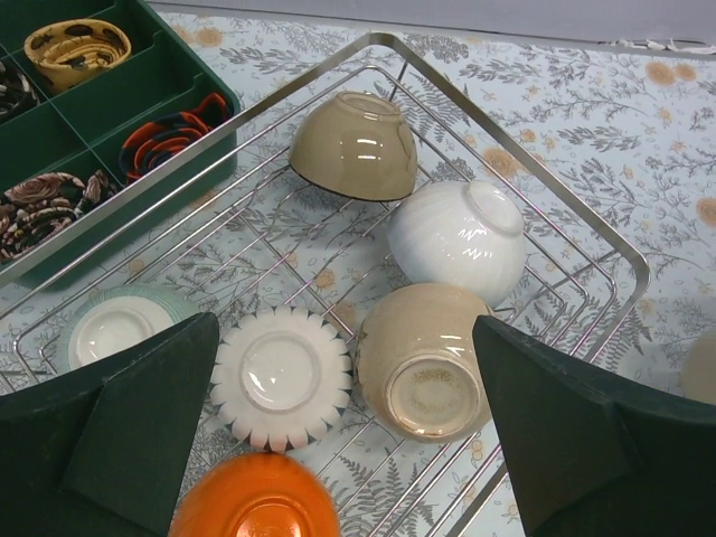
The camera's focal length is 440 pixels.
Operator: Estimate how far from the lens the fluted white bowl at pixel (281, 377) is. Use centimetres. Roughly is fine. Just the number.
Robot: 30
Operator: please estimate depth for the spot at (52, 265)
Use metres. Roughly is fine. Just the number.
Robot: 0.33
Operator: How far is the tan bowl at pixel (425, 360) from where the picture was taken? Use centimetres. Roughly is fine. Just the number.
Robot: 27
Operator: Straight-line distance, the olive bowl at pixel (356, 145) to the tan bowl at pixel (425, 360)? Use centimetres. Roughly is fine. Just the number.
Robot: 17
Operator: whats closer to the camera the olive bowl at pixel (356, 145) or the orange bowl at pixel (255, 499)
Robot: orange bowl
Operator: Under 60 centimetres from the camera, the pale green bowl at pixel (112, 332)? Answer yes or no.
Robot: Yes.
